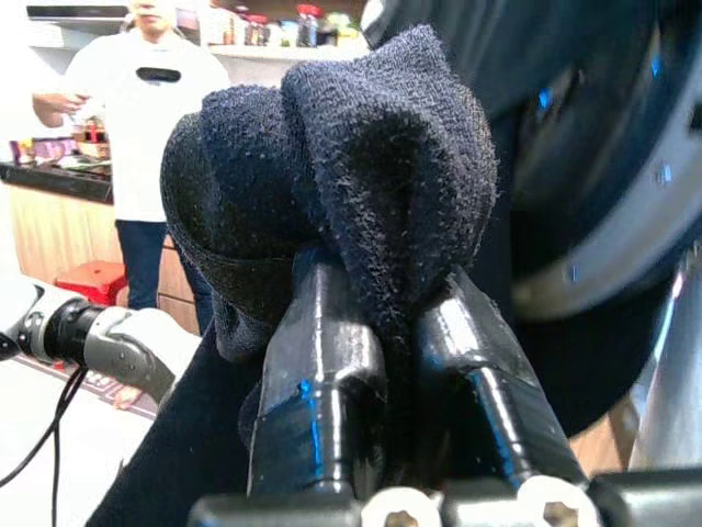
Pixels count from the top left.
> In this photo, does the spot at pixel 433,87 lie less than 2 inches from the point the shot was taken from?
No.
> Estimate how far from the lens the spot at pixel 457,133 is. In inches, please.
Approximately 2.6 inches.
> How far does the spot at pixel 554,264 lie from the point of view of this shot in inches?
Approximately 12.0 inches.
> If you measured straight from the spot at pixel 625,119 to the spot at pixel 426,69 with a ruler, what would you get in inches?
Approximately 9.5 inches.
